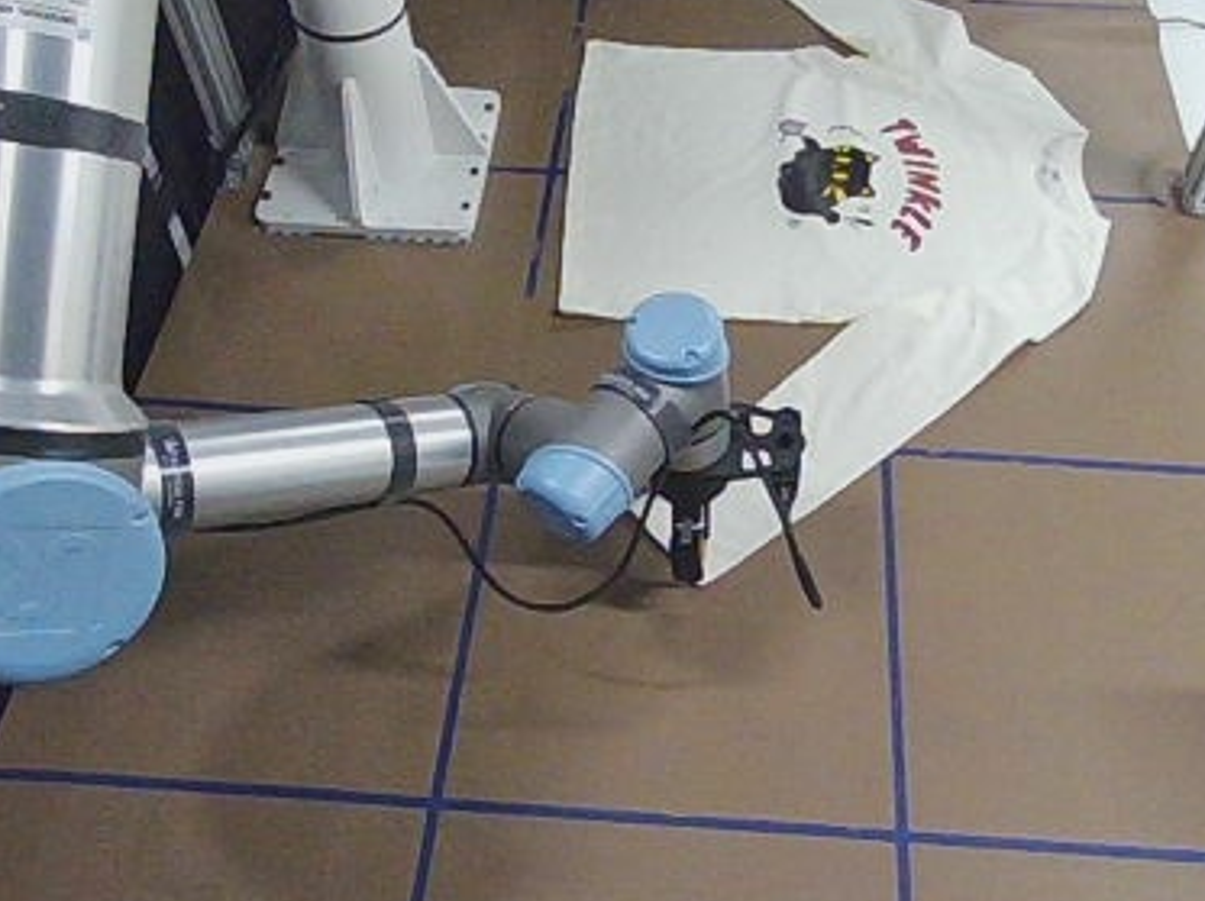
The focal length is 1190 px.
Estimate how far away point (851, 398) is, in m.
1.27
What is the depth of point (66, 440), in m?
0.57
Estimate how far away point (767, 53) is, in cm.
161.7
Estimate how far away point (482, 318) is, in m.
1.34
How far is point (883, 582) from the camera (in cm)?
114.5
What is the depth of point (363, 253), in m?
1.40
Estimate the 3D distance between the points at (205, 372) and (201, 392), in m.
0.03
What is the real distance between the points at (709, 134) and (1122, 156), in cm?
52.0
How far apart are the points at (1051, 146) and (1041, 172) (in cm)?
5.7
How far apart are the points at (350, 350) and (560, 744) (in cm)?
51.9
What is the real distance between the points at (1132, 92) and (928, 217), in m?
0.39
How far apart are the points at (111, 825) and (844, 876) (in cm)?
61.9
